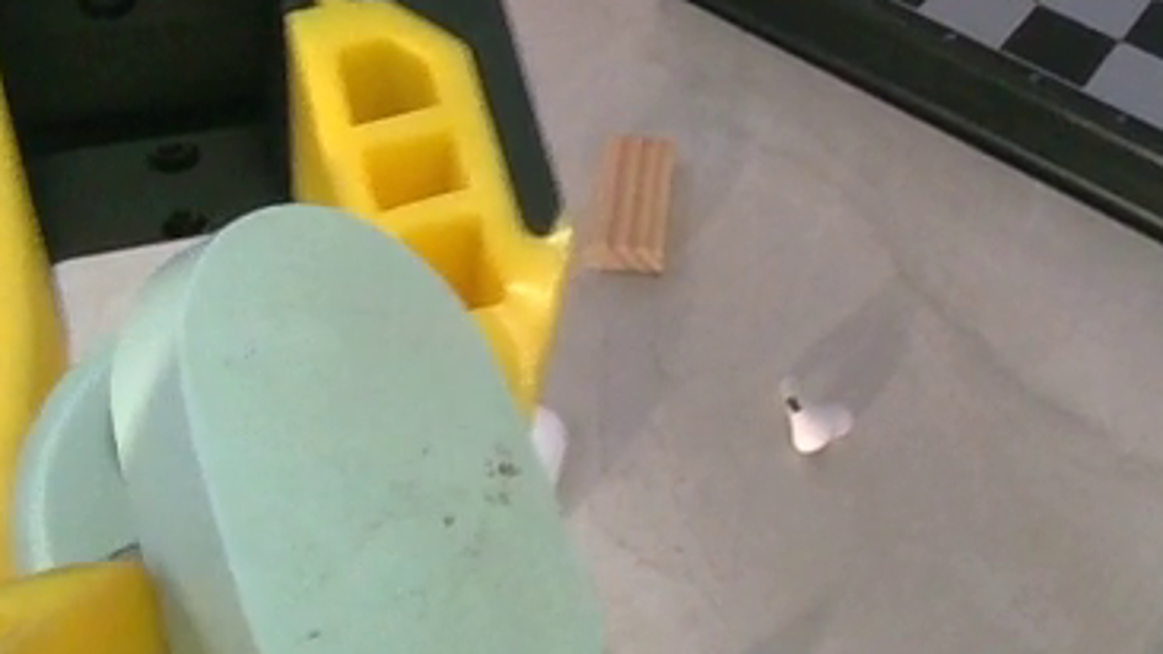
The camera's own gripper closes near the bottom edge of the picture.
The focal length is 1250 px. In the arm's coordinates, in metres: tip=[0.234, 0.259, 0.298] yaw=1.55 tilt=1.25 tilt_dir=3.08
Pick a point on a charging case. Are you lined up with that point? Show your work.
Charging case: pixel (363, 601)
Spot straight below the gripper: below the image
Error right in the image ≈ -0.032 m
Error up in the image ≈ 0.003 m
Image right, in the arm's axes = (cos(yaw), sin(yaw)) = (cos(1.55), sin(1.55)) = (0.021, 1.000)
Image up, in the arm's axes = (-sin(yaw), cos(yaw)) = (-1.000, 0.021)
Move = error right * image right + error up * image up = -0.032 * (0.021, 1.000) + 0.003 * (-1.000, 0.021) = (-0.004, -0.032) m
Goal = tip + move = (0.234, 0.259) + (-0.004, -0.032) = (0.230, 0.227) m
Length of the move = sqrt((-0.004)^2 + (-0.032)^2) = 0.032 m
Lined up (within 0.02 m)? 0.032 >= 0.02, so no
